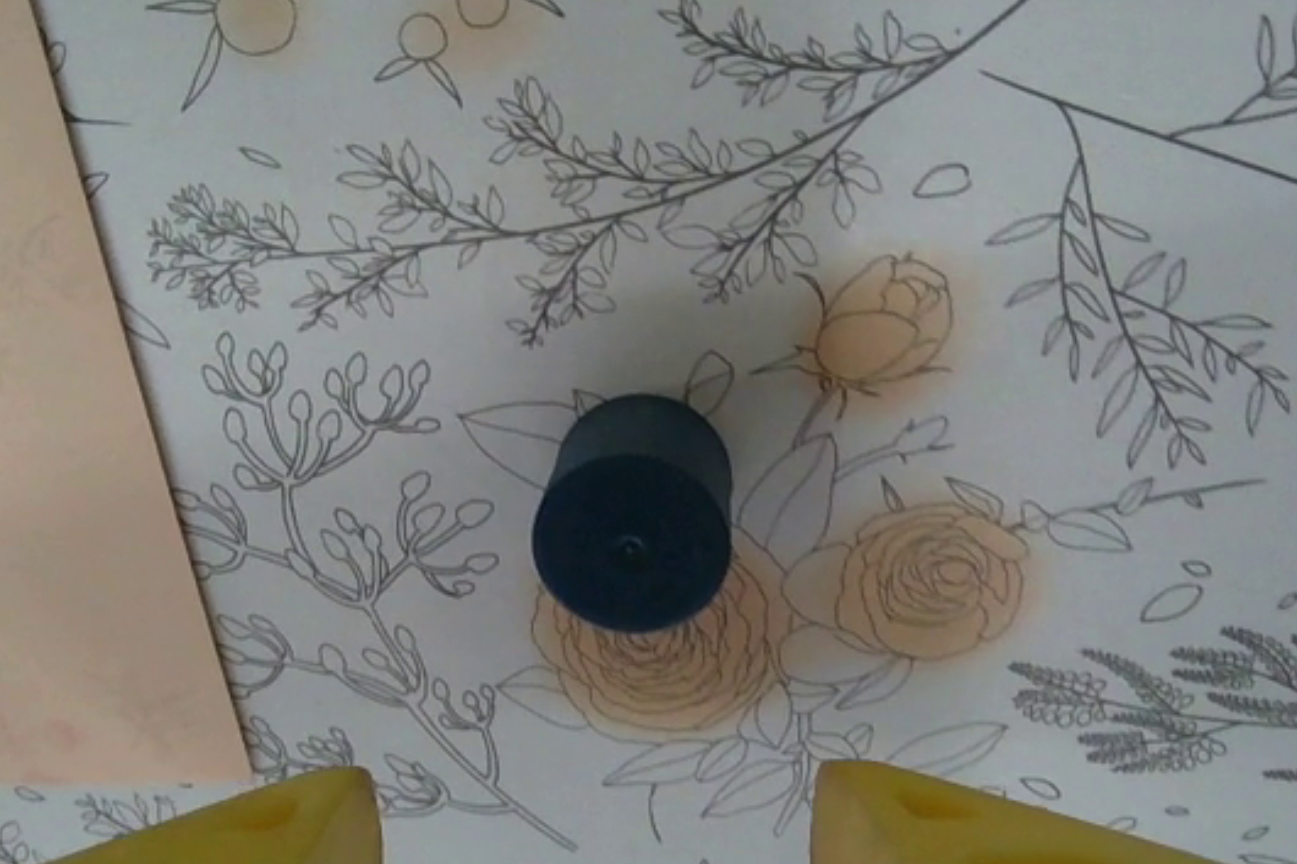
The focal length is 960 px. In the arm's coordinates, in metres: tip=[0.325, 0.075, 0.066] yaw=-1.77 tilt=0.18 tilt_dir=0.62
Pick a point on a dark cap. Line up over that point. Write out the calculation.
Dark cap: pixel (632, 512)
Where the gripper would land: (625, 649)
Error right in the image: about 0.000 m
Error up in the image: about 0.019 m
Image right, in the arm's axes = (cos(yaw), sin(yaw)) = (cos(-1.77), sin(-1.77)) = (-0.198, -0.980)
Image up, in the arm's axes = (-sin(yaw), cos(yaw)) = (0.980, -0.198)
Move = error right * image right + error up * image up = 0.000 * (-0.198, -0.980) + 0.019 * (0.980, -0.198) = (0.019, -0.004) m
Target = tip + move = (0.325, 0.075) + (0.019, -0.004) = (0.344, 0.071) m
Distance to move = sqrt(0.019^2 + (-0.004)^2) = 0.019 m
Lined up before moving (within 0.02 m)? 0.019 < 0.02, so yes
